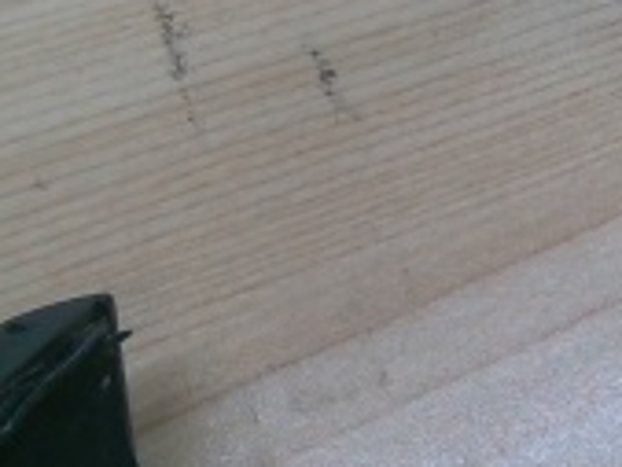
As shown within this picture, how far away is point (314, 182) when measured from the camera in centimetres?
11.9

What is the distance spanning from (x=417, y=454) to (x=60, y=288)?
5.5cm

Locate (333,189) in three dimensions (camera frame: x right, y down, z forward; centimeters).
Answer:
(0.4, -0.6, 11.8)

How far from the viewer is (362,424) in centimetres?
10.0

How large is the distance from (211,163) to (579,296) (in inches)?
2.26

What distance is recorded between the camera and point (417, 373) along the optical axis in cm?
10.2

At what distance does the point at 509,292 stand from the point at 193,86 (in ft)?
0.198

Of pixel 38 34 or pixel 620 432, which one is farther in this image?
pixel 38 34

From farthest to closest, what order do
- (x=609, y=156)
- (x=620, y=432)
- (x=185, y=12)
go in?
(x=185, y=12)
(x=609, y=156)
(x=620, y=432)

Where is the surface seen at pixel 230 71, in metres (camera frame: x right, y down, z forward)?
(-0.012, -0.026, 0.132)

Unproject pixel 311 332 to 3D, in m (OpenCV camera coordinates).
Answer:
(0.000, 0.013, 0.107)

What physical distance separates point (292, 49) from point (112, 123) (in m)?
0.030

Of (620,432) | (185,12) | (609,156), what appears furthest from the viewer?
(185,12)

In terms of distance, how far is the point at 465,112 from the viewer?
0.122m

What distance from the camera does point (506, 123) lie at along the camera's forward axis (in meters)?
0.120

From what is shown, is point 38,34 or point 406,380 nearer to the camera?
point 406,380

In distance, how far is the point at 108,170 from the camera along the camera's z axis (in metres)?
0.125

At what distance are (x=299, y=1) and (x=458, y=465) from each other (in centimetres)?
8.2

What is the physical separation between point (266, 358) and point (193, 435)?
13 mm

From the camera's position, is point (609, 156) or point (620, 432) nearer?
point (620, 432)

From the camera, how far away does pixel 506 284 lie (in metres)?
0.107

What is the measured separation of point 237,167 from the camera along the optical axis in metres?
0.122

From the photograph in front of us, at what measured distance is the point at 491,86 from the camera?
124 millimetres
